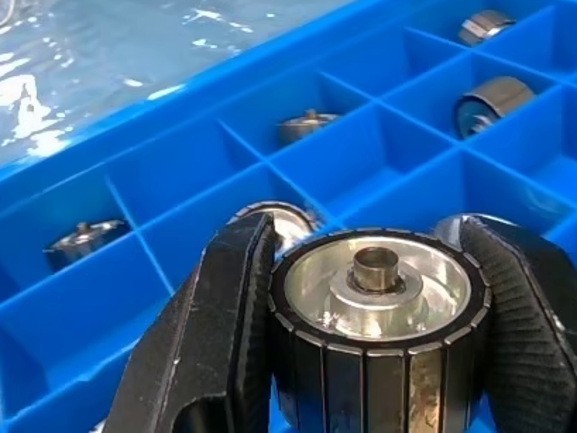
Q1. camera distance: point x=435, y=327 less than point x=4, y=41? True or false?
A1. True.

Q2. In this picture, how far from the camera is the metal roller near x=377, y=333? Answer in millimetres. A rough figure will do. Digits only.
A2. 75

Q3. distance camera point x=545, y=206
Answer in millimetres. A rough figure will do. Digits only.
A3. 168

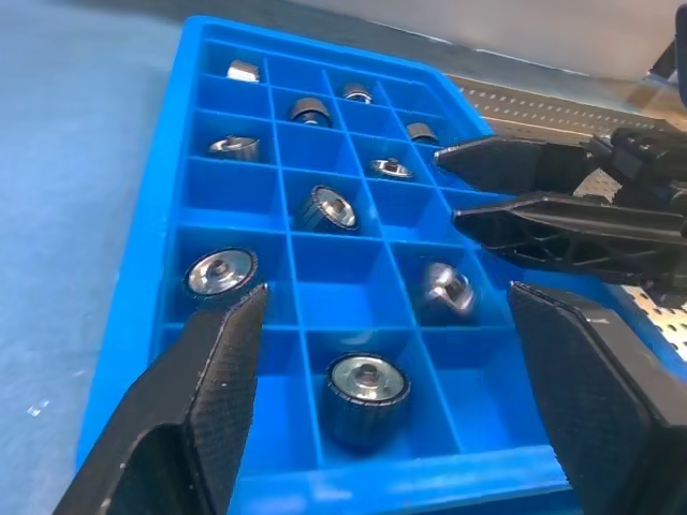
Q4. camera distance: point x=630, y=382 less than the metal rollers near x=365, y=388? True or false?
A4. True.

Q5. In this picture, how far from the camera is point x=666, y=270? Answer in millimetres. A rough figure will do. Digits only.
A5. 143

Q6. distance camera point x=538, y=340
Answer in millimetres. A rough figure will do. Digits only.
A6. 88

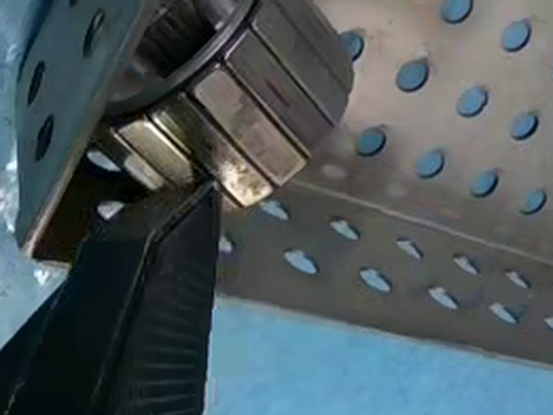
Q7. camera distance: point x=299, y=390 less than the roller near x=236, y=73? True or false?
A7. False.

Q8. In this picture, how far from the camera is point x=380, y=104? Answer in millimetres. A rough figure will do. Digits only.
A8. 158

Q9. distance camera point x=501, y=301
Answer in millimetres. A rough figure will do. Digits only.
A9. 178

